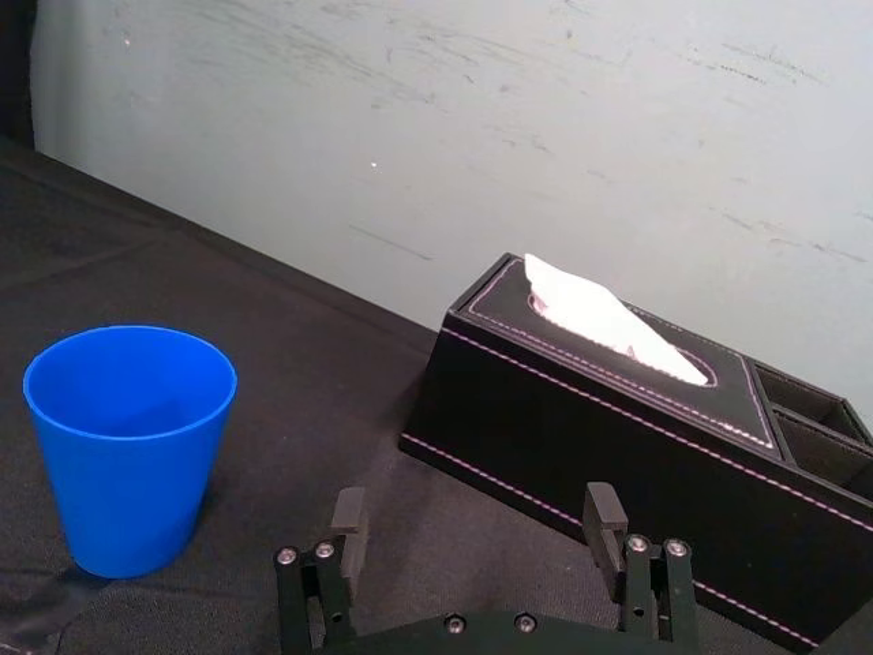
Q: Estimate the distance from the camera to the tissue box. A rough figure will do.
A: 243mm
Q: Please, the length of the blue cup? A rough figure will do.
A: 94mm
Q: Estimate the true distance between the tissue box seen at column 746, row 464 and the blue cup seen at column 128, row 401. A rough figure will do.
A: 270mm
